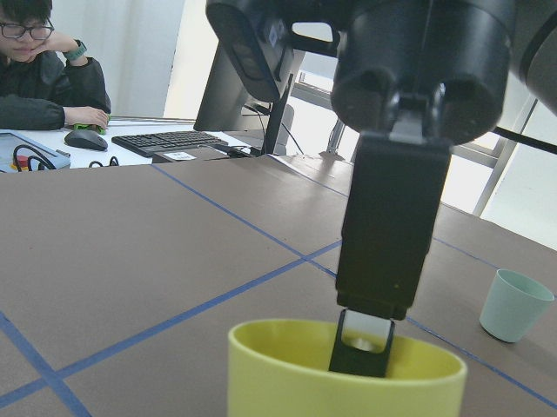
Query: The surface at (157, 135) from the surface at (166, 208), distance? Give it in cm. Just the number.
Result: 73.9
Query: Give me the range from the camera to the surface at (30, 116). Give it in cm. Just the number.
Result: 107.3
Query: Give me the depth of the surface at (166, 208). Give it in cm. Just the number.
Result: 66.3
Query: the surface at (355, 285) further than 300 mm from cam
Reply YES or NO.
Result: NO
